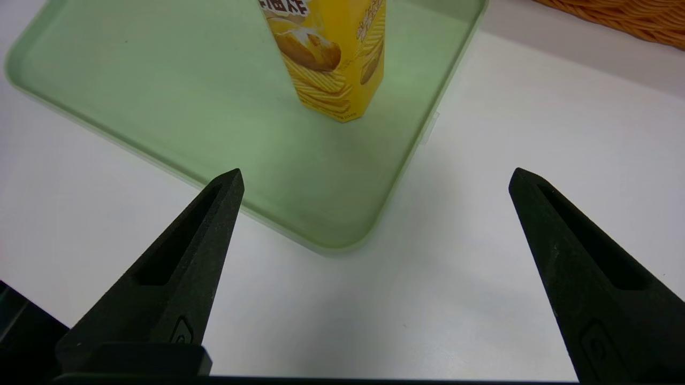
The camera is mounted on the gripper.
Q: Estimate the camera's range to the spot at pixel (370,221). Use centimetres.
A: I'd estimate 26.2 cm.
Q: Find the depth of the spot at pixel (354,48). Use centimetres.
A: 20.2 cm.
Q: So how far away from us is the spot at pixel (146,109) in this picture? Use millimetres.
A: 306 mm.
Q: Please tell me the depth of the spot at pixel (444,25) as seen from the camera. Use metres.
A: Roughly 0.295 m from the viewpoint.
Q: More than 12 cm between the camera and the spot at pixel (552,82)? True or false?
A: true
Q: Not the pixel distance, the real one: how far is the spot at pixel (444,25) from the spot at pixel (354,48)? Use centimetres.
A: Somewhere around 13.6 cm.
